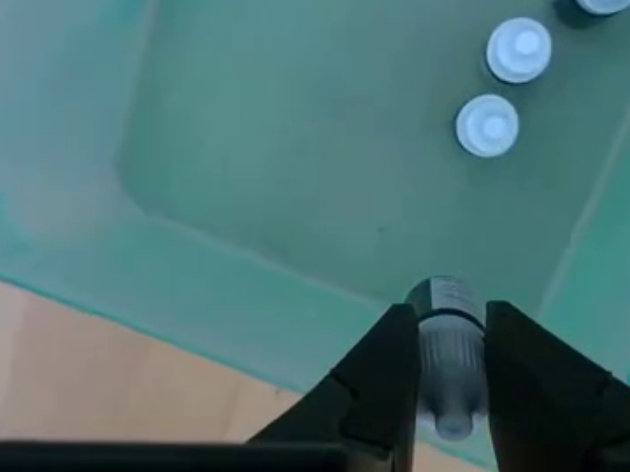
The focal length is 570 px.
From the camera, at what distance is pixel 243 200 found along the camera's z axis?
0.214 m

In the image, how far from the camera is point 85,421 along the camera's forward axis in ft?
0.810

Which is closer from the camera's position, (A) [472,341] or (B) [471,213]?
(A) [472,341]

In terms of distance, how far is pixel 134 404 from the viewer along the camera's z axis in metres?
0.241

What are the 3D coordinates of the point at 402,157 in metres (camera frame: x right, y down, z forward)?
(0.032, -0.028, 0.200)

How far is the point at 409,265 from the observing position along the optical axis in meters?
0.208

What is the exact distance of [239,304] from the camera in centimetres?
22.3

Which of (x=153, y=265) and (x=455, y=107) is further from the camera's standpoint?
(x=153, y=265)

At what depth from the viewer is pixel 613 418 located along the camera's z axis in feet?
0.197

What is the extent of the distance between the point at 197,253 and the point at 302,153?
0.184 feet

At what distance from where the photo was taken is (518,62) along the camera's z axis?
147 millimetres

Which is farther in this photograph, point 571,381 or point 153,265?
point 153,265

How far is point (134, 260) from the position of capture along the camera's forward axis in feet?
0.747

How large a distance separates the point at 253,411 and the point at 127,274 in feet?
0.241

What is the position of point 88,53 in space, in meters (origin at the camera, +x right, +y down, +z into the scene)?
(-0.081, -0.066, 0.214)

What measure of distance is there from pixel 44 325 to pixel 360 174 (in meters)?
0.142

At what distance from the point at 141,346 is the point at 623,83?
20.5cm

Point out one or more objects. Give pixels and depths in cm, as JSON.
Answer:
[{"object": "food coloring bottle", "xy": [444, 337], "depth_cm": 9.3}]
